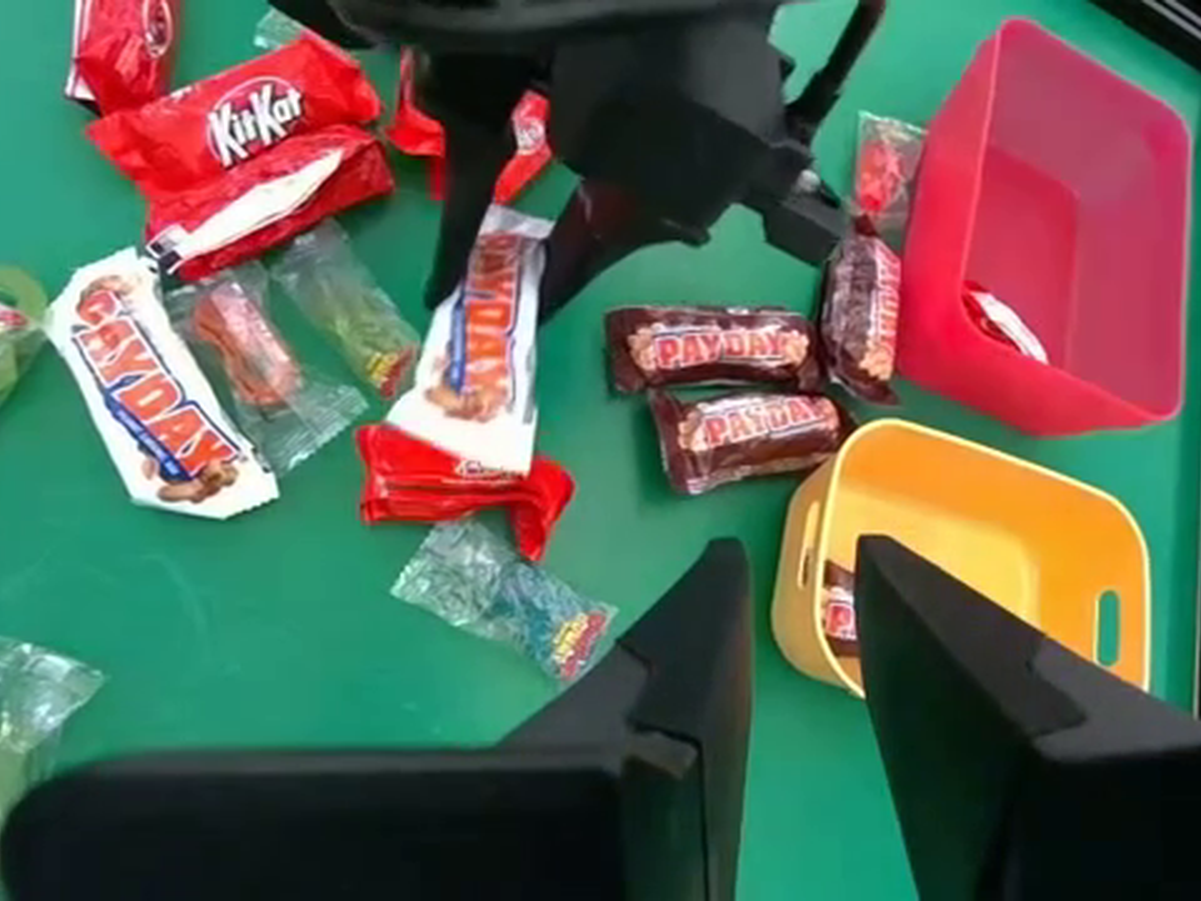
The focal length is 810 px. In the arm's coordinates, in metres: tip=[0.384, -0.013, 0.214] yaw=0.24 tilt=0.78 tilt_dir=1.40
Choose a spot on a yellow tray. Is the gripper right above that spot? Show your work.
Yellow tray: pixel (1029, 534)
Going straight down, the gripper lands at: (530, 680)
Error right in the image ~ 0.225 m
Error up in the image ~ 0.070 m
Image right, in the arm's axes = (cos(yaw), sin(yaw)) = (cos(0.24), sin(0.24)) = (0.971, 0.238)
Image up, in the arm's axes = (-sin(yaw), cos(yaw)) = (-0.238, 0.971)
Move = error right * image right + error up * image up = 0.225 * (0.971, 0.238) + 0.070 * (-0.238, 0.971) = (0.202, 0.122) m
Target = tip + move = (0.384, -0.013) + (0.202, 0.122) = (0.586, 0.109) m
Length of the move = sqrt(0.202**2 + 0.122**2) = 0.236 m
Lined up (within 0.02 m)? 0.236 >= 0.02, so no
